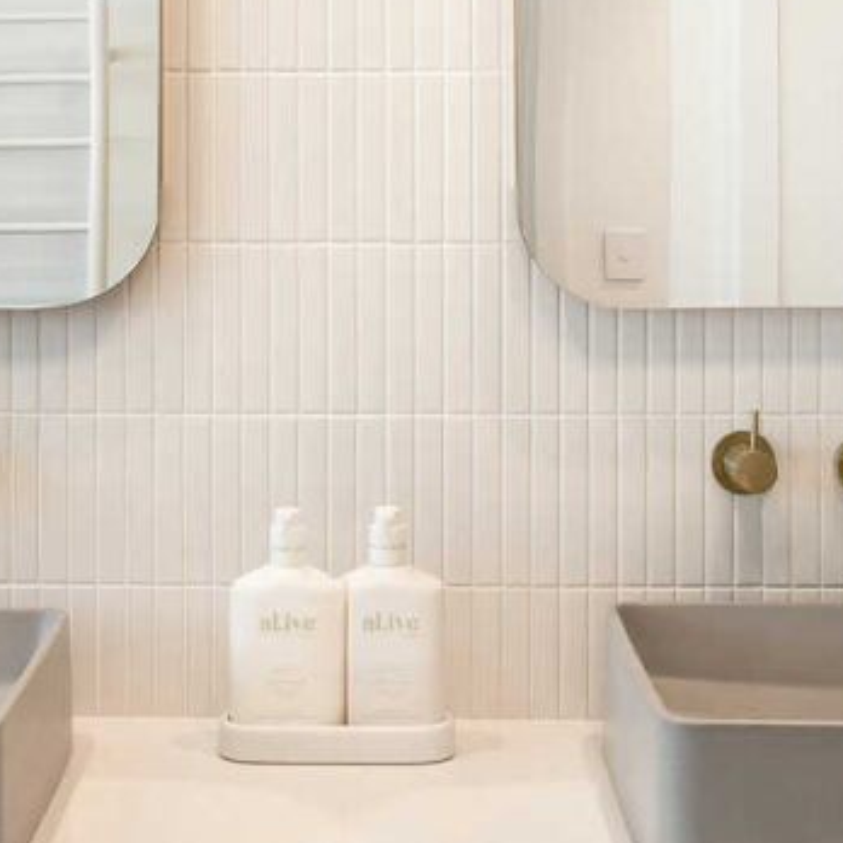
Is the soap dispenser bottle seen at (393, 631) more than 0.048 m wide, edge to edge? (Y/N)
Answer:
Y
how far away is the soap dispenser bottle seen at (393, 631) from the camera in this shot
No need to be exact.
Answer:
1.7 m
How far from the white tray seen at (335, 742) is the soap dispenser bottle seen at (393, 631)? No need to be exact.
Answer:
0.1 m
Tell me the actual length of the white tray seen at (335, 742). No need to be exact.
Answer:
0.2 m
